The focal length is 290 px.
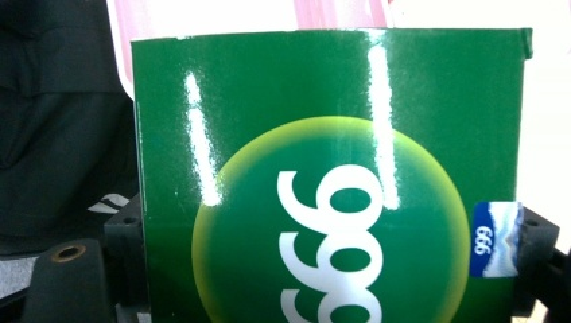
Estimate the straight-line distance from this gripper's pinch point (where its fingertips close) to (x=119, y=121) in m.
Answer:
0.265

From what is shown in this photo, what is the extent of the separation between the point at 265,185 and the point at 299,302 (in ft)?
0.090

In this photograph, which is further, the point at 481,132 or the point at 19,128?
the point at 19,128

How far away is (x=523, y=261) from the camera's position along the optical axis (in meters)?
0.068

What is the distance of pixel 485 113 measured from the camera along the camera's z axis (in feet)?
0.195

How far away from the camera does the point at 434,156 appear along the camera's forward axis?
0.198 feet

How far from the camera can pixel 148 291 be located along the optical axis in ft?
0.223

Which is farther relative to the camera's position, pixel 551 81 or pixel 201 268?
pixel 551 81

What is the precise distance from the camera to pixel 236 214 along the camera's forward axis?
0.205 feet

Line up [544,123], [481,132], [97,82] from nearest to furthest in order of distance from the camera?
[481,132]
[97,82]
[544,123]

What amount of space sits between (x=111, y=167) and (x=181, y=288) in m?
0.343

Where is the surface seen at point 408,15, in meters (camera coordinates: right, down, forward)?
(0.132, -0.155, 0.310)

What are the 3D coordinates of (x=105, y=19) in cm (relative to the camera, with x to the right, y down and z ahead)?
(-16.7, -13.2, 27.1)

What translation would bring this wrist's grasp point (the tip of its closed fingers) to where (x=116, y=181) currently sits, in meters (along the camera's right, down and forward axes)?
(-0.224, 0.019, 0.260)

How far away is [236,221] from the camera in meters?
0.063

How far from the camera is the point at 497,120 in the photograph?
6.0 centimetres

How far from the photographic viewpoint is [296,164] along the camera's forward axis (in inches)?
2.38

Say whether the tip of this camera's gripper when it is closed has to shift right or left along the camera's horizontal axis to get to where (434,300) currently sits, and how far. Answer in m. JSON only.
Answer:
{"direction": "right", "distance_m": 0.025}

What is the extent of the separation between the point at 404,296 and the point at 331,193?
0.096 feet

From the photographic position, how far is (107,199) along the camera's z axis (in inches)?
15.82

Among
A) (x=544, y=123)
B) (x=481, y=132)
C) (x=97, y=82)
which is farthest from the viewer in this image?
(x=544, y=123)

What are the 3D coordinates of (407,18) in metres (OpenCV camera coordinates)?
(0.130, -0.152, 0.310)

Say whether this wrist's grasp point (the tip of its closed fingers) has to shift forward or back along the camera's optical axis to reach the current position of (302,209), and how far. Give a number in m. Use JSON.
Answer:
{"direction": "back", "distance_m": 0.051}

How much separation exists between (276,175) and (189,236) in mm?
24

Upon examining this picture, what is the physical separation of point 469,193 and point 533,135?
359 millimetres
